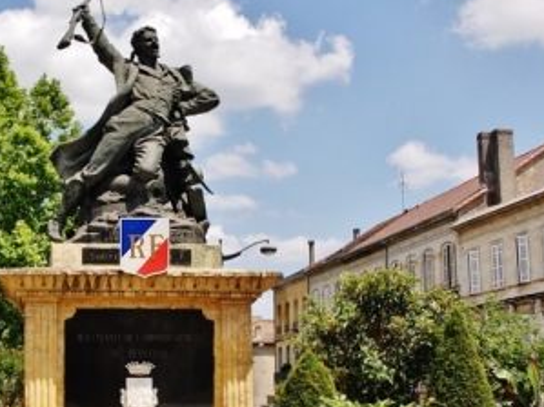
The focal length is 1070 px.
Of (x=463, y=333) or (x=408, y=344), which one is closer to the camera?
(x=463, y=333)

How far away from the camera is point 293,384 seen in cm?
1555

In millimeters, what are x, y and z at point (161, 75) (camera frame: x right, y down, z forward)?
(-1205, -1393, 11585)

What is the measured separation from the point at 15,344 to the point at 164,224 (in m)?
23.7

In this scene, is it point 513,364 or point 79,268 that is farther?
point 513,364

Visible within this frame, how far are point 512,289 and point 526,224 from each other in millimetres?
3064

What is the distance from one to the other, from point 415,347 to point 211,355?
2240cm

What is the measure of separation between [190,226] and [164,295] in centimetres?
94

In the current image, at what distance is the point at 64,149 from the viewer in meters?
11.4

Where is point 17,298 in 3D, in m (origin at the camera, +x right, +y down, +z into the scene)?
(-2.46, 0.92, 10.10)

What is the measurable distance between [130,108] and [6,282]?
2.46 metres

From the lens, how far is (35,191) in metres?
32.2

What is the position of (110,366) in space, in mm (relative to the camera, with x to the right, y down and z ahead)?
(-1555, 1572, 10141)

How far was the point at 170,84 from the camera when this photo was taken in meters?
11.6

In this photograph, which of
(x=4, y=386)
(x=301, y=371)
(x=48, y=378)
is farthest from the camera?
(x=4, y=386)

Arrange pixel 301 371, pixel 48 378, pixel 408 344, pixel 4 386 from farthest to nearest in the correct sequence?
pixel 408 344 → pixel 4 386 → pixel 301 371 → pixel 48 378

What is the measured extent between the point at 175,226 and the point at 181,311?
94 cm

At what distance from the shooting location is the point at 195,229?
1097 centimetres

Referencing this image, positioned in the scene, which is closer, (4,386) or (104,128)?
(104,128)

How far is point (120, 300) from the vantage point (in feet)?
33.6

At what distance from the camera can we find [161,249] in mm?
10263

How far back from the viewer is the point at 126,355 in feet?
33.5

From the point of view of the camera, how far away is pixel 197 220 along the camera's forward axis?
36.9ft
